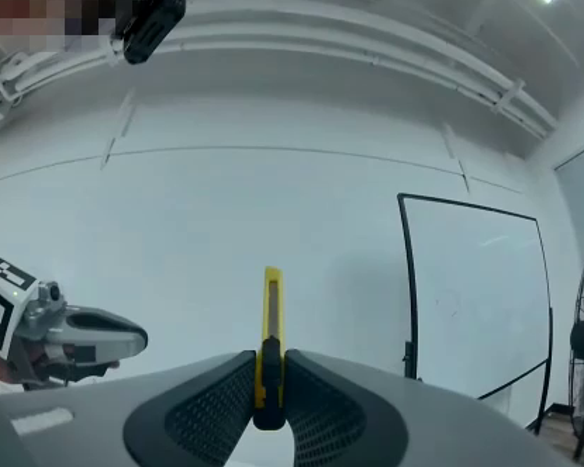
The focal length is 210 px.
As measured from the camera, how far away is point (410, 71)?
1.132 meters

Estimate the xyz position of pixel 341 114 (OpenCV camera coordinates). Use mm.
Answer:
(339, -807, 1348)

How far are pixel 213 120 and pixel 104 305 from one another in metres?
1.236

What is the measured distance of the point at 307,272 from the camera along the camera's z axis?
969mm

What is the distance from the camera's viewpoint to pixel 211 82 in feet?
4.468

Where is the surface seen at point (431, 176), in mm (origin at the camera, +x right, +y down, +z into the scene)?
(914, -383, 1263)

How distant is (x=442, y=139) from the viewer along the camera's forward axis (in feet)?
4.662

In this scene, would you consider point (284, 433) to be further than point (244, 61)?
No

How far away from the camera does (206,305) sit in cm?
86.5

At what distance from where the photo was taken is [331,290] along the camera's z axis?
0.954 metres

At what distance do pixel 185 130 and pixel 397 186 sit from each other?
133.4cm

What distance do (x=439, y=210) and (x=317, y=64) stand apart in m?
1.593

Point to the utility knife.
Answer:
[272,315]

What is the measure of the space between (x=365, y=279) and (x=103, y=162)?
1.692m

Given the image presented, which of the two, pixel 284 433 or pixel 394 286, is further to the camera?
pixel 394 286

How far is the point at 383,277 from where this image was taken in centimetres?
100.3

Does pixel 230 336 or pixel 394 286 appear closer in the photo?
pixel 230 336

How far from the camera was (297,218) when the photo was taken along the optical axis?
1.049 meters
